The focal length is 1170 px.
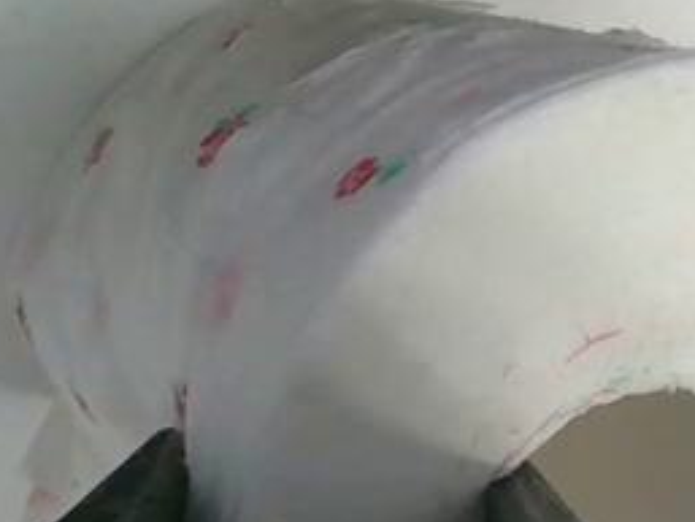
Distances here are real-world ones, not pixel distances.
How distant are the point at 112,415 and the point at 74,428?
5.5 cm

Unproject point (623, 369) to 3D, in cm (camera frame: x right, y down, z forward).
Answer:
(3.0, 1.2, 12.7)

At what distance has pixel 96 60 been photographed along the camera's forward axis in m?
0.212

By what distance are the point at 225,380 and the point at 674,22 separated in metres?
0.191

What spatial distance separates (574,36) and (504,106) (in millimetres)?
28

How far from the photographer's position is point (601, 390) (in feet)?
0.416

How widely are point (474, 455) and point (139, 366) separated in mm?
53

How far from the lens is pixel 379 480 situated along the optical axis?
0.119m

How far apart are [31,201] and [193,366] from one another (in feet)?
0.292

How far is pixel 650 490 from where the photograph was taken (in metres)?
0.145

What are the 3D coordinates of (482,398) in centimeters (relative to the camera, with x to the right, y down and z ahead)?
(1.4, 1.4, 12.1)

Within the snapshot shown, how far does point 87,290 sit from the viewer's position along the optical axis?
18.2 centimetres

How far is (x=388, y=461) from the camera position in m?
0.119

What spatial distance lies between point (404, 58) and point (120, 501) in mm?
65

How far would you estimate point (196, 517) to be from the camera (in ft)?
0.404

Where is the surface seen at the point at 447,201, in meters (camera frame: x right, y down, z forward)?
(0.010, -0.006, 0.115)

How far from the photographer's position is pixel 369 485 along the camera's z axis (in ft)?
0.392

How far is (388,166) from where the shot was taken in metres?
0.122
